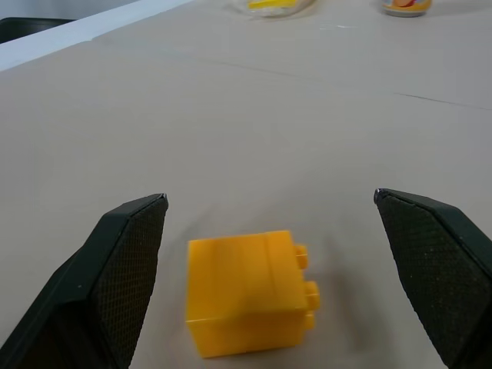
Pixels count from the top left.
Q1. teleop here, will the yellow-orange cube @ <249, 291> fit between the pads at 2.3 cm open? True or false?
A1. False.

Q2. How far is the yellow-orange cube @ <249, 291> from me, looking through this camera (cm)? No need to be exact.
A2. Approx. 10 cm.

